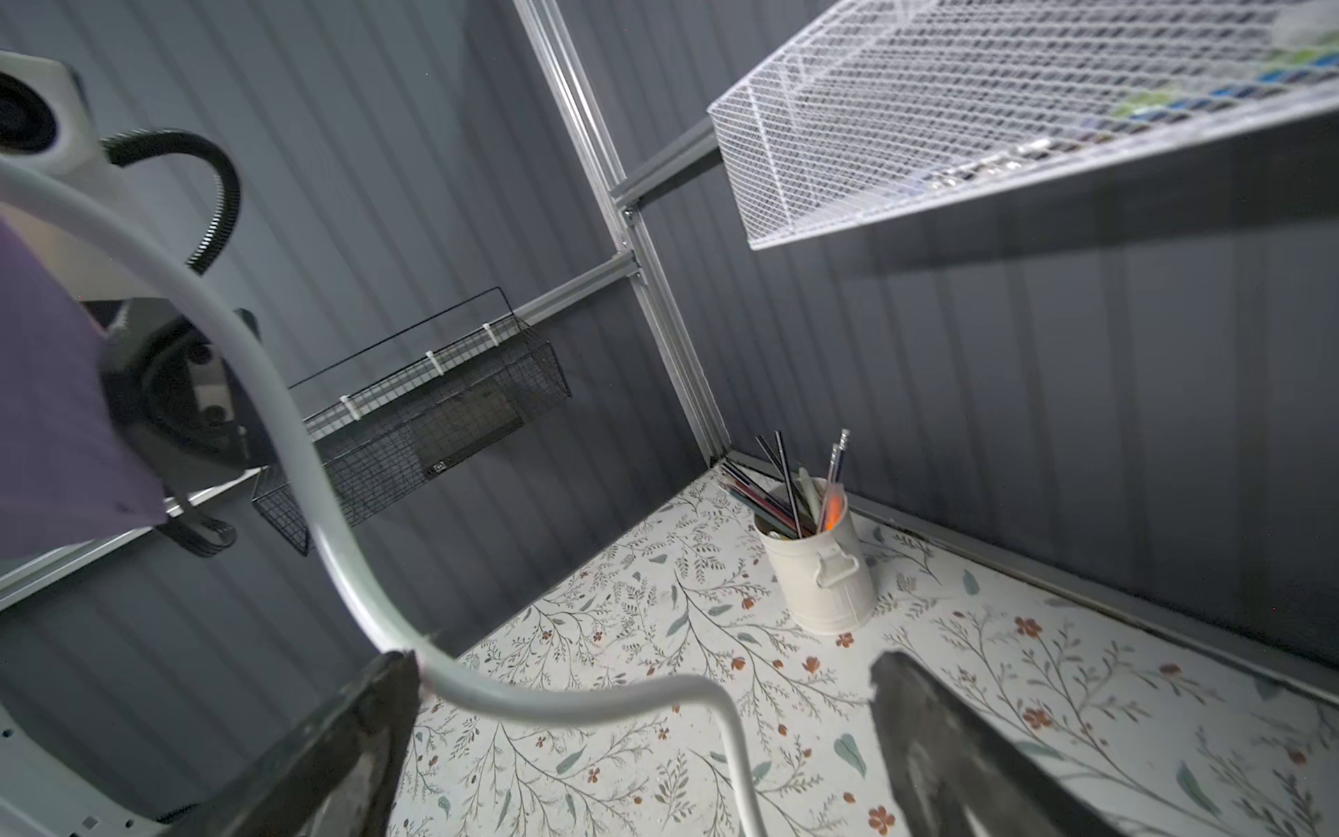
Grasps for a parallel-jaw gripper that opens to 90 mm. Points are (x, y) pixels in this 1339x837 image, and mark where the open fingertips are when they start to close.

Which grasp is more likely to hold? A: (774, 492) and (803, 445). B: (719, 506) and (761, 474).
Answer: A

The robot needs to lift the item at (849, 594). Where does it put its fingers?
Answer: [[715, 497], [767, 482]]

